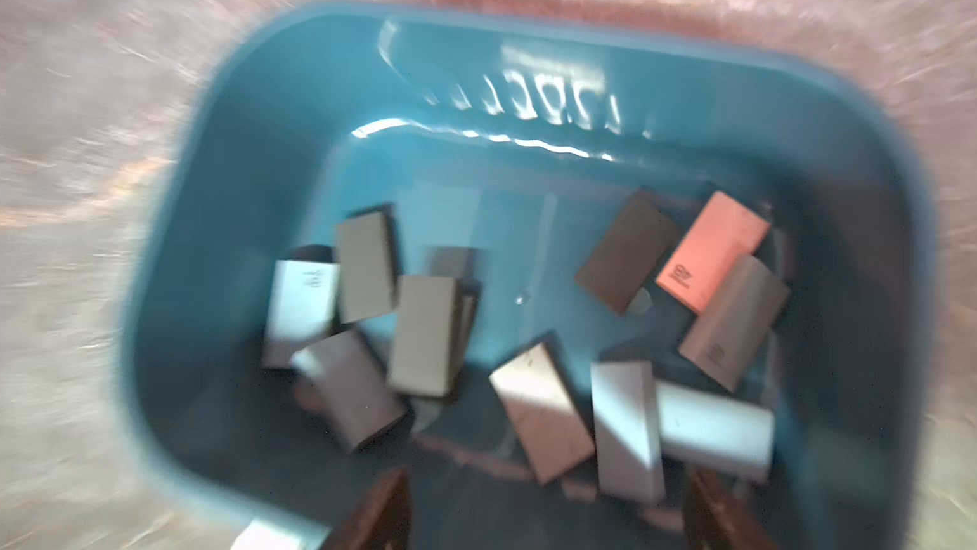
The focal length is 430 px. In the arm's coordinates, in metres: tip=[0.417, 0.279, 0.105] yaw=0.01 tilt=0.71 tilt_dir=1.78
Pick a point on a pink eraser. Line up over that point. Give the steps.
Pink eraser: pixel (725, 235)
Going straight down, the gripper lands at: (580, 437)
Offset right in the image ≈ 0.060 m
Offset up in the image ≈ 0.074 m
Image right, in the arm's axes = (cos(yaw), sin(yaw)) = (cos(0.01), sin(0.01)) = (1.000, 0.010)
Image up, in the arm's axes = (-sin(yaw), cos(yaw)) = (-0.010, 1.000)
Move = offset right * image right + offset up * image up = 0.060 * (1.000, 0.010) + 0.074 * (-0.010, 1.000) = (0.059, 0.075) m
Target = tip + move = (0.417, 0.279) + (0.059, 0.075) = (0.476, 0.354) m
Distance to move = sqrt(0.059^2 + 0.075^2) = 0.095 m
Lined up before the move (within 0.02 m)? 0.095 >= 0.02, so no
